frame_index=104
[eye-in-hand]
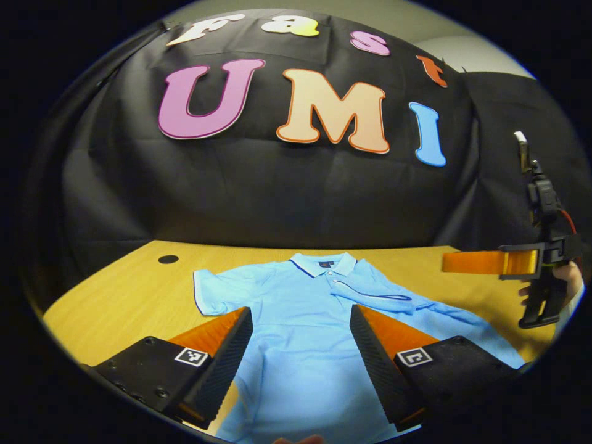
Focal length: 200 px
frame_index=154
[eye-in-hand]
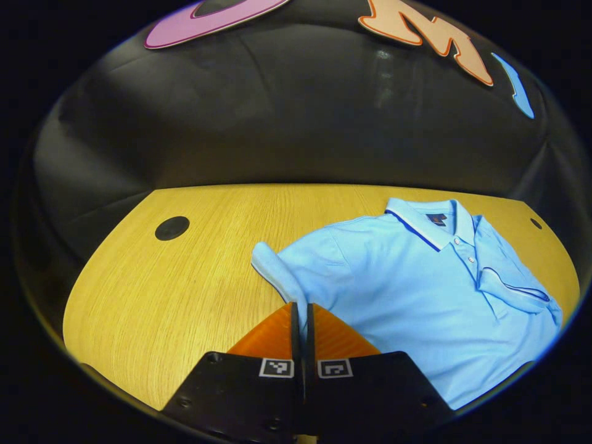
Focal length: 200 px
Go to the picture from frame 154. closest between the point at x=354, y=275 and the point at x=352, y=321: the point at x=352, y=321
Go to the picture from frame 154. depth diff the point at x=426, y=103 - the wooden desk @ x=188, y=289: 5.0 cm
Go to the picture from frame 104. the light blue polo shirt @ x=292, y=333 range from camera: 21.3 cm
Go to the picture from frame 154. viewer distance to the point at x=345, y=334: 9.3 cm
